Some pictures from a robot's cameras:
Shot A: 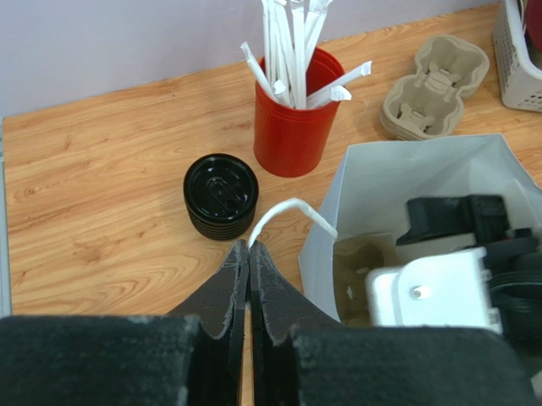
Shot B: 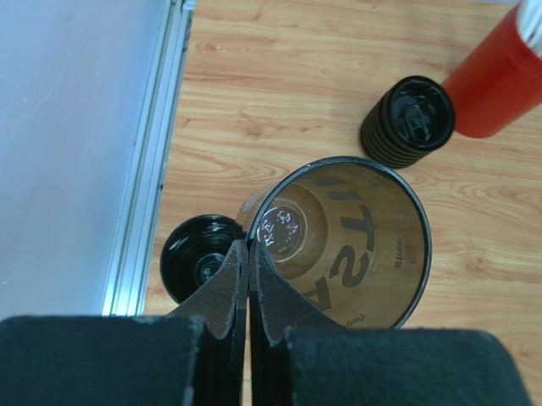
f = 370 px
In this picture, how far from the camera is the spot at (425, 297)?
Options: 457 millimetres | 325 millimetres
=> 457 millimetres
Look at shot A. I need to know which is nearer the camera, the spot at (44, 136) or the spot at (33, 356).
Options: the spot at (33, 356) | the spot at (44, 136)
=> the spot at (33, 356)
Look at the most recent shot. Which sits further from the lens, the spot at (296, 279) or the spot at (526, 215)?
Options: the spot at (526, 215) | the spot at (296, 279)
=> the spot at (526, 215)
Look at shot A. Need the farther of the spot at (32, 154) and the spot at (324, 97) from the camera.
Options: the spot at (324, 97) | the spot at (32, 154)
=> the spot at (32, 154)
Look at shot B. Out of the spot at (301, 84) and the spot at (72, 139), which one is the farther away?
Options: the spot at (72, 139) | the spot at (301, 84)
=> the spot at (301, 84)
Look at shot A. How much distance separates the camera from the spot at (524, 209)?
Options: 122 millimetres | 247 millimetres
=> 247 millimetres
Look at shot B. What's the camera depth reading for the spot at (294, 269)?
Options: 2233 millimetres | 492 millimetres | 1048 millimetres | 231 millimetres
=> 231 millimetres
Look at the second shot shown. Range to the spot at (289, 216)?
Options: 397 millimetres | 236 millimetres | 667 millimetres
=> 236 millimetres
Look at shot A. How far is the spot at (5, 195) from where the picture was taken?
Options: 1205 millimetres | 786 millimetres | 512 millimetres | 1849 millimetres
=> 512 millimetres
